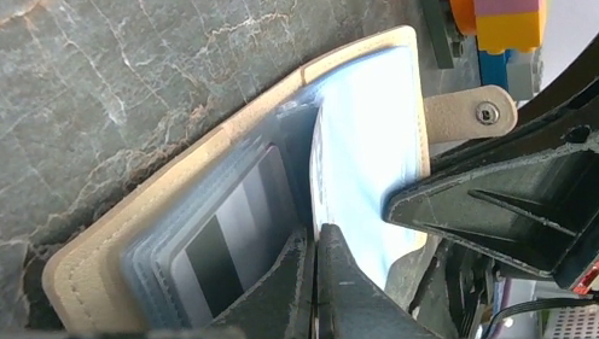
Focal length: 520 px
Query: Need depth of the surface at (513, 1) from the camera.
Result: The camera is 10.1 inches from the surface at (513, 1).
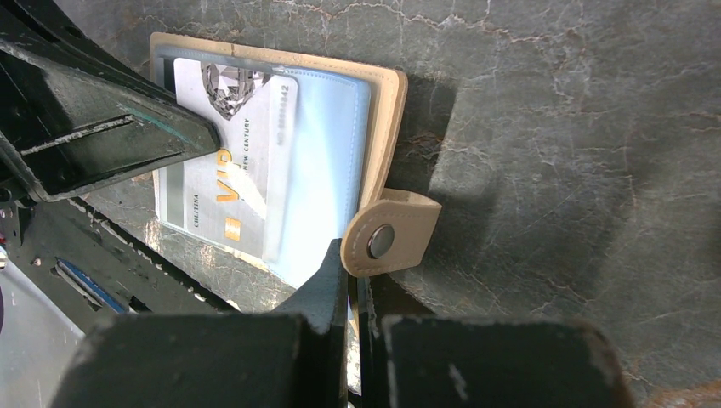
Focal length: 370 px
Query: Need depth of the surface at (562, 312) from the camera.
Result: The camera is 4.7 inches from the surface at (562, 312).
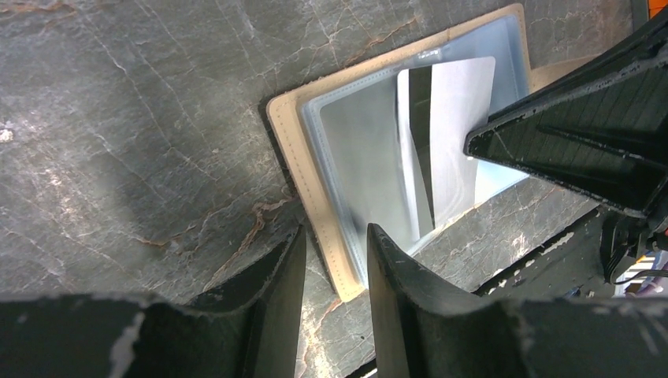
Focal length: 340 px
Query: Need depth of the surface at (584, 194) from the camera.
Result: The camera is 6.1 inches from the surface at (584, 194).
